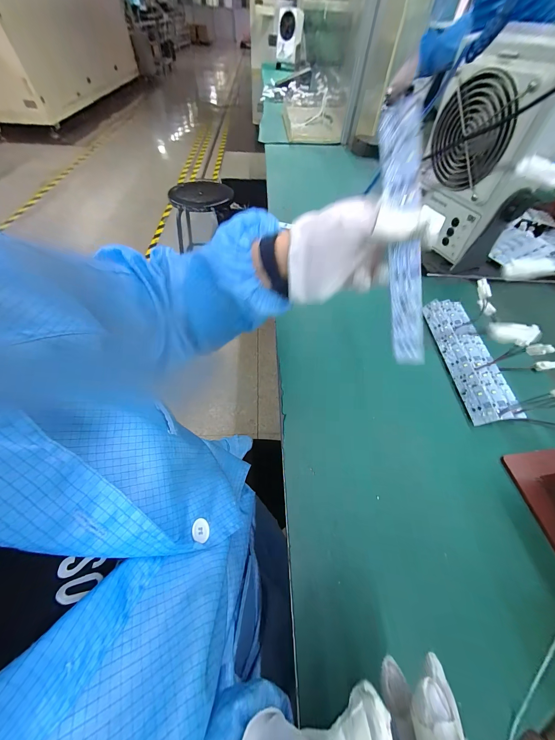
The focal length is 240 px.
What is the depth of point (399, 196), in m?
0.199
